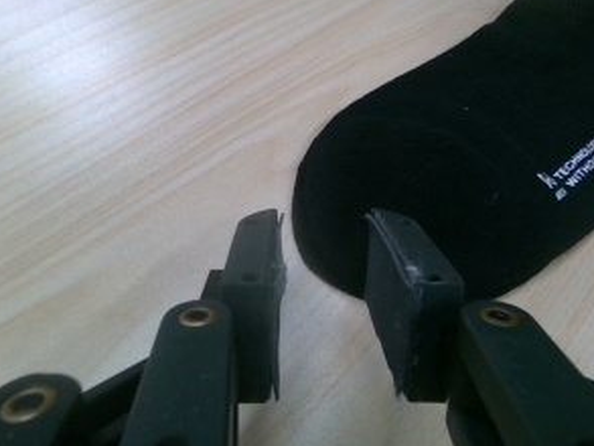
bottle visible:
no
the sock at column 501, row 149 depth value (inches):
6
